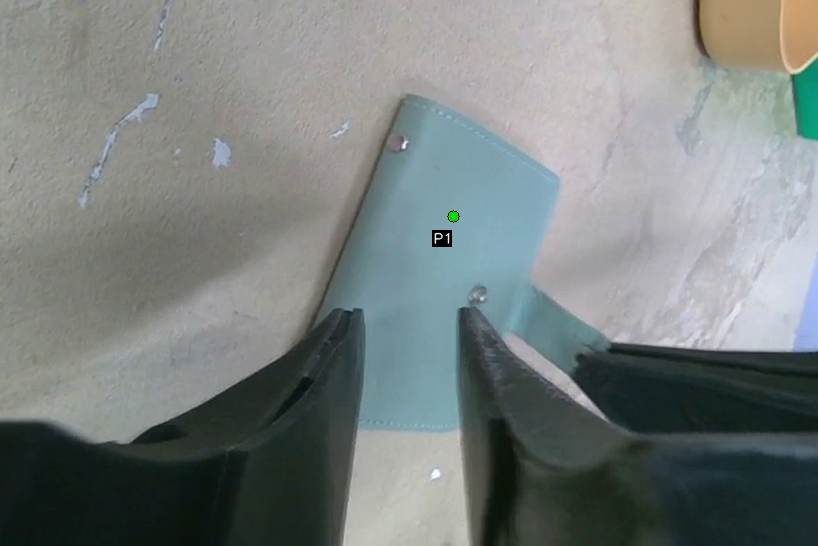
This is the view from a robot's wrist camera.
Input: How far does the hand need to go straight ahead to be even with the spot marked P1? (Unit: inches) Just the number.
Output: 2.4
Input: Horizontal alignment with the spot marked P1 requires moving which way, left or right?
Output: right
